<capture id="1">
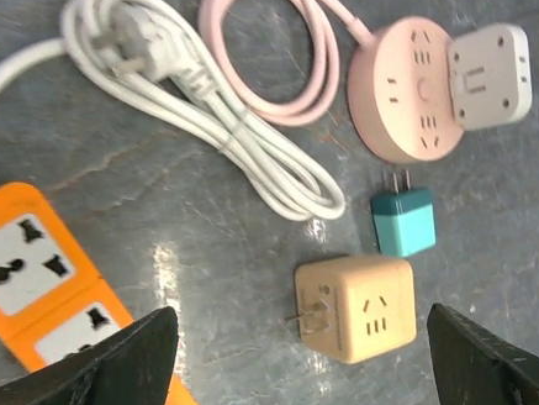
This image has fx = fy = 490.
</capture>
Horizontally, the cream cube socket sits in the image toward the right.
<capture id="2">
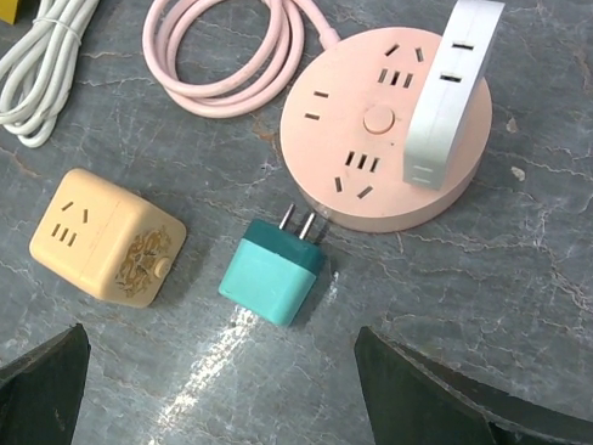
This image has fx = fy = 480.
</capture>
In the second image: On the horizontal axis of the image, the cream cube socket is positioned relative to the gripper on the left.
